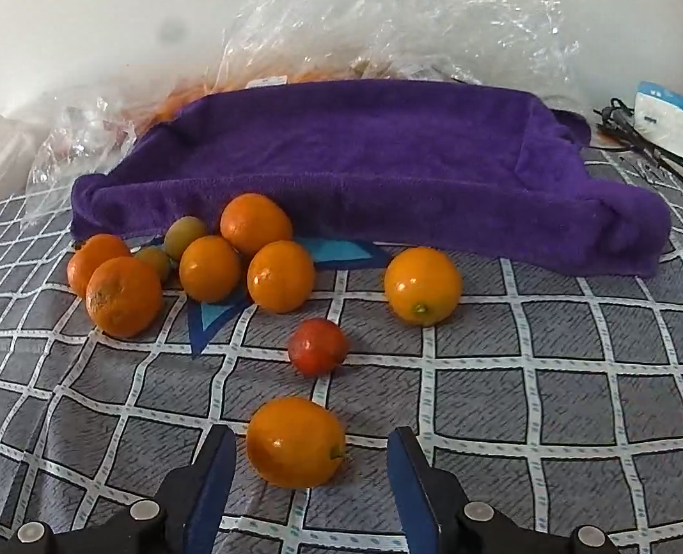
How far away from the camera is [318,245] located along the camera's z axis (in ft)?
0.712

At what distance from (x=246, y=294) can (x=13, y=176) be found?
1.834ft

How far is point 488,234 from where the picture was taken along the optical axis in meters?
0.192

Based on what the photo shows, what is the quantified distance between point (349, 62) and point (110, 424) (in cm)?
43.4

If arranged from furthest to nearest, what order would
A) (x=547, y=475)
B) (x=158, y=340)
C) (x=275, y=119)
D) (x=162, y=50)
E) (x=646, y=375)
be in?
(x=162, y=50)
(x=275, y=119)
(x=158, y=340)
(x=646, y=375)
(x=547, y=475)

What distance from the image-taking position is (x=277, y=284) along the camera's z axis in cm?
17.2

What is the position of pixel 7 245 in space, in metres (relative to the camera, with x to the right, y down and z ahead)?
(-0.333, -0.047, 0.293)

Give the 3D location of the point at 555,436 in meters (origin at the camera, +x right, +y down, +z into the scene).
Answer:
(0.081, 0.056, 0.122)

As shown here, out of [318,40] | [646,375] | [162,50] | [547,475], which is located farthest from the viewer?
[162,50]

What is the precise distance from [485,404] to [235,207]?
149mm

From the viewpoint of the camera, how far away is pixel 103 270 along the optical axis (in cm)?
17.0

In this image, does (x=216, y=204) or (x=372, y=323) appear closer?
(x=372, y=323)

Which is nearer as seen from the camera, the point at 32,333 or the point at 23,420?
the point at 23,420

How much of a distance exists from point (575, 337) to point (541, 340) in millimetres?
18

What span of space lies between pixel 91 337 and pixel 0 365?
0.083 metres

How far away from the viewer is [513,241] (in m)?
0.188

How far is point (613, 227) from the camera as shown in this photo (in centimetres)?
16.9

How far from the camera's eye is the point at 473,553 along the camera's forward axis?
6.0cm

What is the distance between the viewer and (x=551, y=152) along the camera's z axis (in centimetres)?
23.2

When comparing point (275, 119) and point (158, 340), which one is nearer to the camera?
point (158, 340)

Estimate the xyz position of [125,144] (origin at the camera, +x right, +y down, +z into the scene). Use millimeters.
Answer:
(-202, -135, 323)

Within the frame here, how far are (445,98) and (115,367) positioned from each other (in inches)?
13.22

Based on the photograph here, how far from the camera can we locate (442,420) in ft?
0.435
